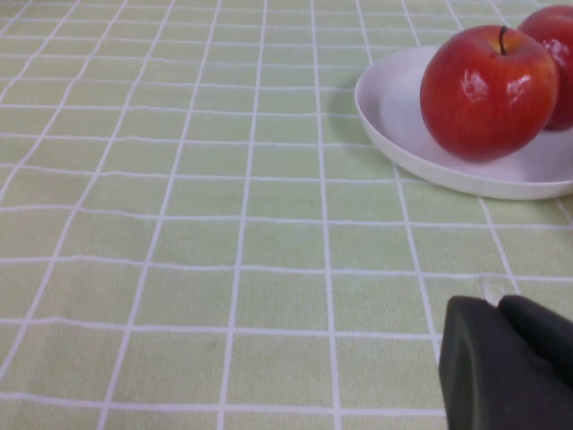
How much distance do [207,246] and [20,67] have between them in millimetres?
289

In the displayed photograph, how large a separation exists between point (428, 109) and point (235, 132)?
0.136 m

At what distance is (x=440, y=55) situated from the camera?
1.091 feet

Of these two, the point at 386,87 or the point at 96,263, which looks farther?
the point at 386,87

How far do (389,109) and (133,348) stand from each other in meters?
0.259

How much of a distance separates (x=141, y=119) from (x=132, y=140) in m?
0.028

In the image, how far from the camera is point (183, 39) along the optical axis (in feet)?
1.684

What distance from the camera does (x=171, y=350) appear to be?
0.249m

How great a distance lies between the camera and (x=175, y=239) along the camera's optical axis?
0.306 meters

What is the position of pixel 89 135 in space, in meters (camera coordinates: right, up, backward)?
(-0.138, 0.062, -0.388)

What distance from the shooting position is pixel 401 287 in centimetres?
27.8

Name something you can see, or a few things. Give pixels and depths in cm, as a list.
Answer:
- white plate (394, 116): 40.1 cm

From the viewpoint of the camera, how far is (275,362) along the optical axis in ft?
0.803

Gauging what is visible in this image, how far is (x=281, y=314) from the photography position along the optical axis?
26.5 cm

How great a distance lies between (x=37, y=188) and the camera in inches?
13.44

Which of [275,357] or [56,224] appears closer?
[275,357]

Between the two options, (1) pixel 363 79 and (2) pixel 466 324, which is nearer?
(2) pixel 466 324

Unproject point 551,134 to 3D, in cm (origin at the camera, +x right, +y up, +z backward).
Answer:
(18.8, 6.2, -38.3)
